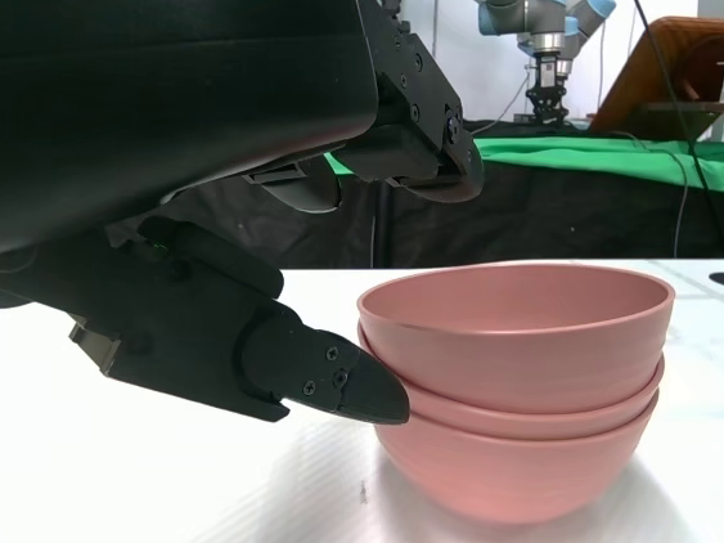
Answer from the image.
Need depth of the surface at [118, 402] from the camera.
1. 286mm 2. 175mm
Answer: 1. 286mm
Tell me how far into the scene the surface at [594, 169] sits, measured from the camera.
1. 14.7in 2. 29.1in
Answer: 2. 29.1in
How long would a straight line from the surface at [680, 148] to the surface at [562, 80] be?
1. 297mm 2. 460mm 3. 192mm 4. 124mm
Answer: 2. 460mm
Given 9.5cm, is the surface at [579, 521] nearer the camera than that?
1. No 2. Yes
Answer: 1. No
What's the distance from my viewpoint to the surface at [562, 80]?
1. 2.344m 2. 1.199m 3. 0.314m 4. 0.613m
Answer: 2. 1.199m
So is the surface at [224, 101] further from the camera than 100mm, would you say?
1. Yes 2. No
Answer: 2. No
